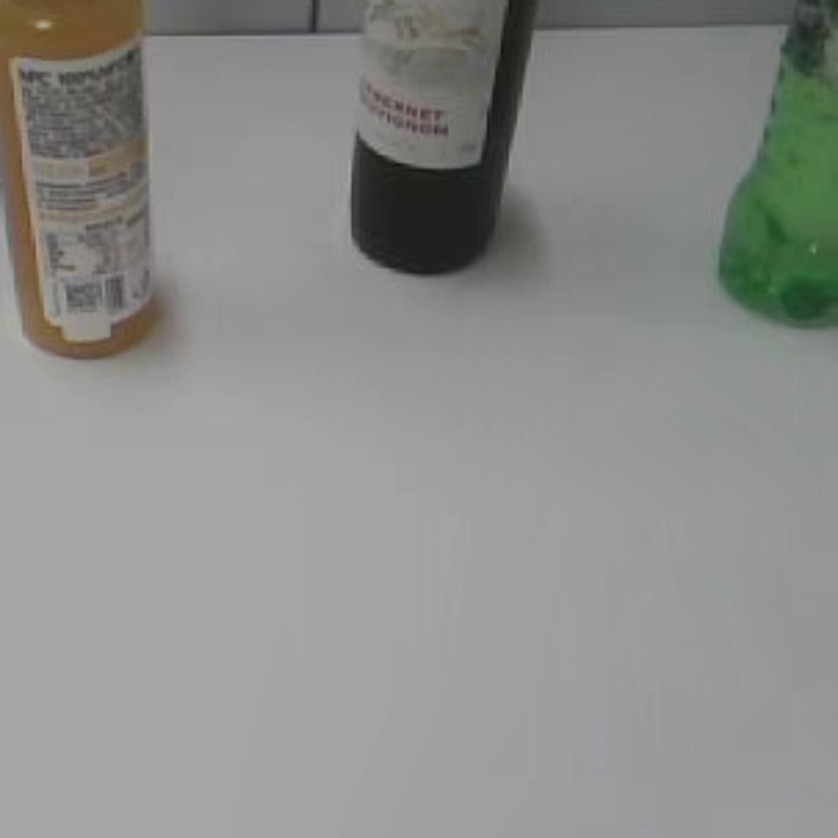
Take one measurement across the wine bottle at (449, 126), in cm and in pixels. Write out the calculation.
Physical size ~ 5.7 cm
Opposite edges: (359, 120), (513, 131)
Size in the image = sqrt((513 - 359)**2 + (131 - 120)**2) = 154 px
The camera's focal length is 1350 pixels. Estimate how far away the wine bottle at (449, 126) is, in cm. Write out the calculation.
Distance = focal length * physical size / size in the image = 1350 * 5.7 / 154 = 50.0 cm
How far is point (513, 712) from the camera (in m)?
0.412
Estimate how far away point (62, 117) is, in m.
0.429
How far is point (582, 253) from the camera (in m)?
0.559
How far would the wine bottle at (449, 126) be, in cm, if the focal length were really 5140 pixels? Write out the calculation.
Distance = focal length * physical size / size in the image = 5140 * 5.7 / 154 = 190.2 cm
